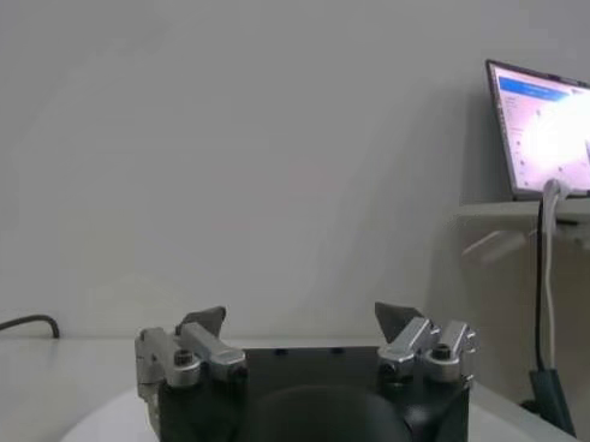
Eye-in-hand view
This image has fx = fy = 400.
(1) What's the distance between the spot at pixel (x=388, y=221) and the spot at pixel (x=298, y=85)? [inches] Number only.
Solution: 11
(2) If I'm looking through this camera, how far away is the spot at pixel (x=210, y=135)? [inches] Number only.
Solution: 24
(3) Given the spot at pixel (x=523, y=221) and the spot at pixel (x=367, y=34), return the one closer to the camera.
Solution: spot at pixel (x=523, y=221)
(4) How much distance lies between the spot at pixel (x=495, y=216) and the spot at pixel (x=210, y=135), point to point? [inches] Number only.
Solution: 18
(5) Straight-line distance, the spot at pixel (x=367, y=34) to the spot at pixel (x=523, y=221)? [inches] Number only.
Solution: 16
